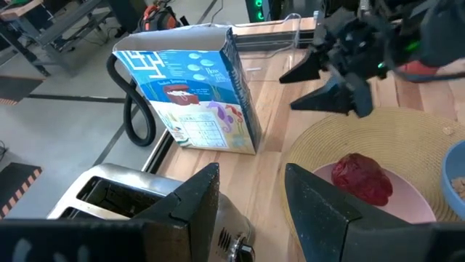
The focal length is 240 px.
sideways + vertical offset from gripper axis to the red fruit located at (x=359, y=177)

Right 177 mm, then down 128 mm

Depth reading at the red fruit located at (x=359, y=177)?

351 mm

